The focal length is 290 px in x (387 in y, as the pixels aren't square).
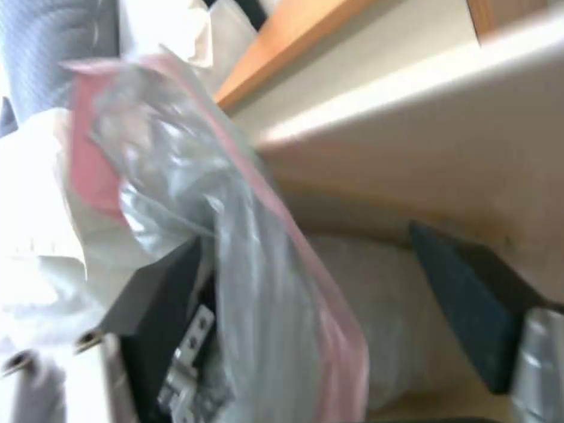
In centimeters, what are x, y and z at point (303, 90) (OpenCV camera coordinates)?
(2.7, -11.6, 37.2)

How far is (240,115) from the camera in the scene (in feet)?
1.509

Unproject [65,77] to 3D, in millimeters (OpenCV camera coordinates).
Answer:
(-388, -180, 516)

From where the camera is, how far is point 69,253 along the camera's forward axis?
319 mm

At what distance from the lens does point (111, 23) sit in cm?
58.8

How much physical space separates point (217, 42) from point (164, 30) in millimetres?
109

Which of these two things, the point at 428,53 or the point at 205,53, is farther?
the point at 205,53

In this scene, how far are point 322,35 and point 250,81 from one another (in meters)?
0.111

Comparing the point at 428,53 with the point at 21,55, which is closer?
the point at 428,53

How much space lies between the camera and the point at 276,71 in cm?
37.0

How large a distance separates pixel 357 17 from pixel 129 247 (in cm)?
36.2

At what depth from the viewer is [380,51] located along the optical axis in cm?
29.6

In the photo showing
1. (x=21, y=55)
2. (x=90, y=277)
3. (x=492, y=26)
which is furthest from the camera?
(x=21, y=55)

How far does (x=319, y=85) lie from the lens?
1.170 feet

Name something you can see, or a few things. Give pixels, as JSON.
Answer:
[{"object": "bag", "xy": [235, 247]}]

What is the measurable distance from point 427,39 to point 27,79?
2.150 feet

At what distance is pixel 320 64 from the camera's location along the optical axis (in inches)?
13.22

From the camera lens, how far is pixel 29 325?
0.349 metres
